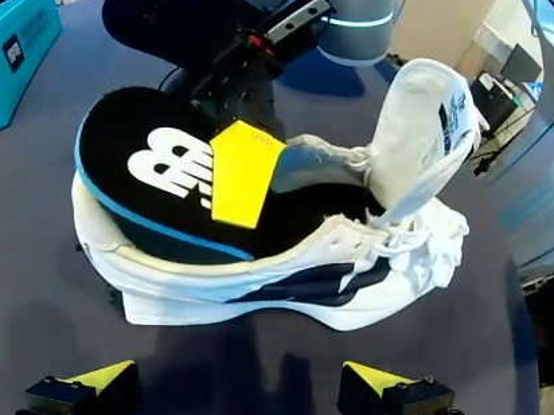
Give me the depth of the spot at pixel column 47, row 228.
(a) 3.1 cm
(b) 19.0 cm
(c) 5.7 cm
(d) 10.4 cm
(b)
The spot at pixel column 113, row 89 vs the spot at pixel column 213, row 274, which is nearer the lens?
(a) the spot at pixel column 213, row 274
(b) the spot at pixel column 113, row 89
(a)
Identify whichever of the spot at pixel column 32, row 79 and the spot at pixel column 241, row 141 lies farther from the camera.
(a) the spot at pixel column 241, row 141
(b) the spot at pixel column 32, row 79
(b)
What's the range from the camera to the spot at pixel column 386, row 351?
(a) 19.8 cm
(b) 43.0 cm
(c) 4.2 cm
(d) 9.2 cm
(a)
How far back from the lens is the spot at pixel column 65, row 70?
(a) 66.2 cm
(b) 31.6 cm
(b)
